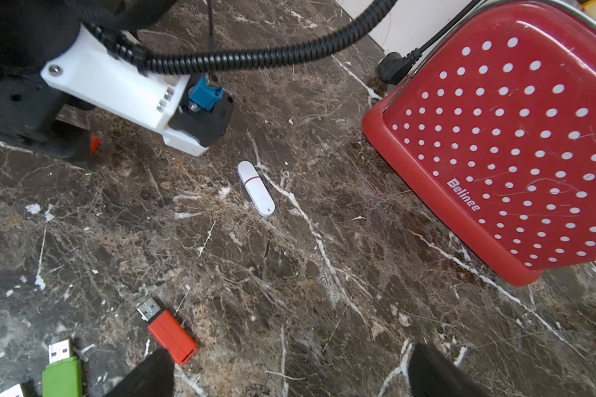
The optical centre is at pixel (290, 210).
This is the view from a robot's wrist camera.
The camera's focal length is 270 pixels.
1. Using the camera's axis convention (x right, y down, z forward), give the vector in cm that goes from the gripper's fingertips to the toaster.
(20.4, -10.7, 13.3)
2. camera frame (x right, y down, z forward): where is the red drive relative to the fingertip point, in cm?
(-9.3, 4.0, 10.7)
